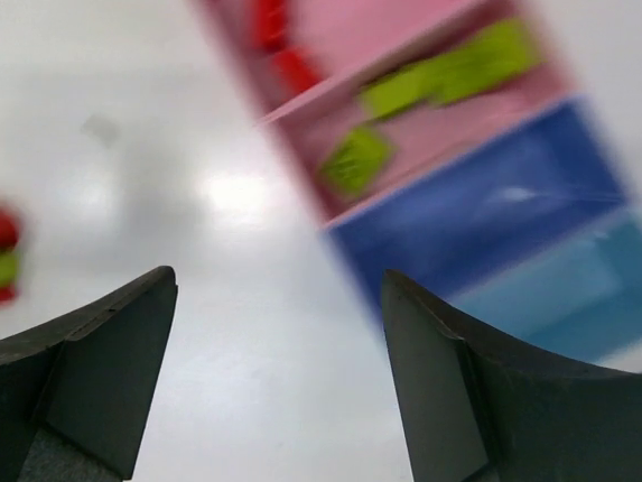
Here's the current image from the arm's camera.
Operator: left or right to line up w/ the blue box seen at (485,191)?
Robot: right
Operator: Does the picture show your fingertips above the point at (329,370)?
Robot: yes
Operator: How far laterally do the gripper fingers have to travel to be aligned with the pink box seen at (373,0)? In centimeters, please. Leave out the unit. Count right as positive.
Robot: 6.2
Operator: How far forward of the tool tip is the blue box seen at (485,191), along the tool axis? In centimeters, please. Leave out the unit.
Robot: 14.2
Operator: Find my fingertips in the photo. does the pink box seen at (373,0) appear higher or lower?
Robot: higher
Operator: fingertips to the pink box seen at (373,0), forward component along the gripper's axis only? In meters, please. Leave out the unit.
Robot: 0.246
